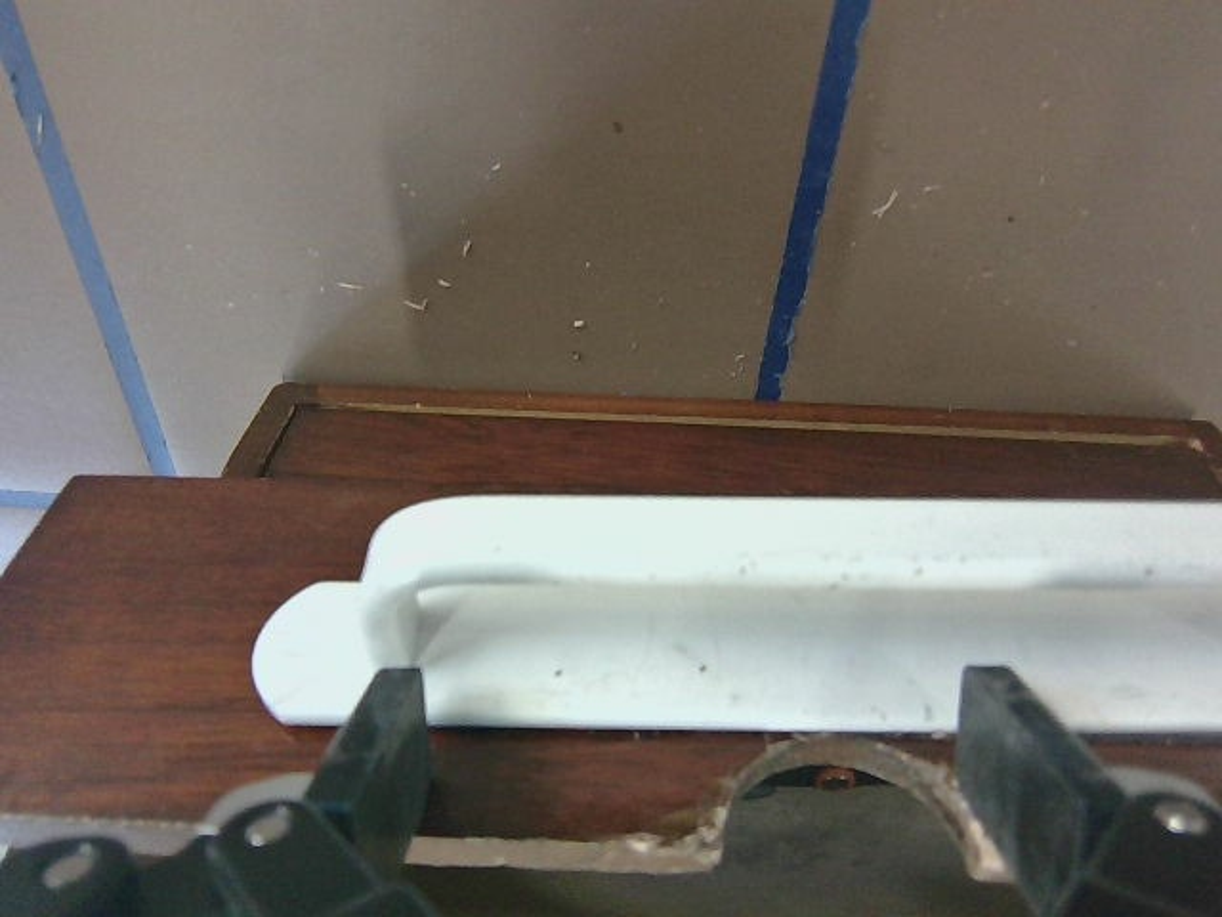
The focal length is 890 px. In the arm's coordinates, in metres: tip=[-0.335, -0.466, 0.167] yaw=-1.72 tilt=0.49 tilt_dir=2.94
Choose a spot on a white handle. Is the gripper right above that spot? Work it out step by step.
White handle: pixel (766, 547)
Going straight down, the gripper lands at: (689, 614)
Offset right in the image: about 0.012 m
Offset up in the image: about 0.025 m
Image right, in the arm's axes = (cos(yaw), sin(yaw)) = (cos(-1.72), sin(-1.72)) = (-0.149, -0.989)
Image up, in the arm's axes = (-sin(yaw), cos(yaw)) = (0.989, -0.149)
Move = offset right * image right + offset up * image up = 0.012 * (-0.149, -0.989) + 0.025 * (0.989, -0.149) = (0.023, -0.016) m
New position = tip + move = (-0.335, -0.466) + (0.023, -0.016) = (-0.312, -0.482) m
Distance to move = sqrt(0.023^2 + (-0.016)^2) = 0.028 m
Lined up (within 0.02 m)? 0.028 >= 0.02, so no
